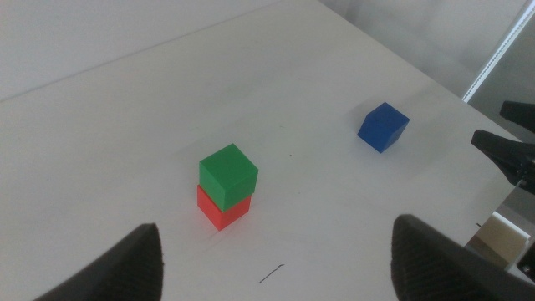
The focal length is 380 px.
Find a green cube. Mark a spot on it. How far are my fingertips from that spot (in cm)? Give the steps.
Where the fingertips would meet: at (283, 243), depth ≈ 11.9 cm
Green cube: at (227, 170), depth ≈ 43.9 cm
Ahead = object depth - fingertip depth = 43.9 - 11.9 = 32.0 cm
Right of the fingertips ≈ -5.5 cm
Down from the fingertips ≈ -0.7 cm
Total distance = √(ahead² + right² + down²) = √(32.0² + (-5.5)² + (-0.7)²) = 32.5 cm
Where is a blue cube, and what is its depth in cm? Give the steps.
Position in the image: (385, 122)
Edge pixels: (369, 145), (395, 109)
Size in pixels = √((395 - 369)² + (145 - 109)²) = 44 px
Physical size ≈ 6.9 cm
Depth = focal length · physical size / size in pixels = 380 · 6.9 / 44 = 59.6 cm
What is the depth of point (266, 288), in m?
0.459
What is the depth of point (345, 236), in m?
0.512
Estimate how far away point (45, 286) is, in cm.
43.7
